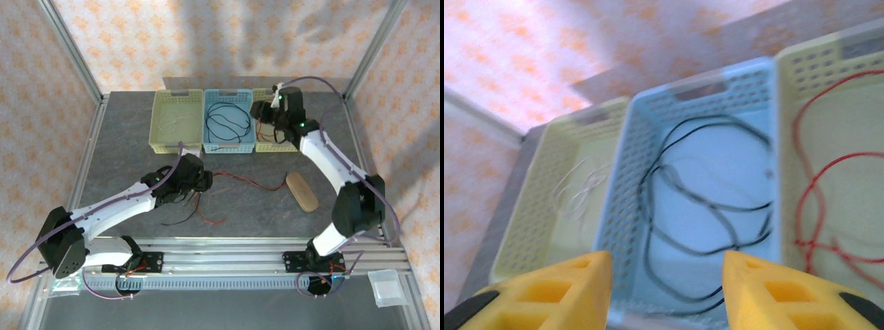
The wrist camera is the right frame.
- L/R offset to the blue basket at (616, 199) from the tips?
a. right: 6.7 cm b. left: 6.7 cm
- b
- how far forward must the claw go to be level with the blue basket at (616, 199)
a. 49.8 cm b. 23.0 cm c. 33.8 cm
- b
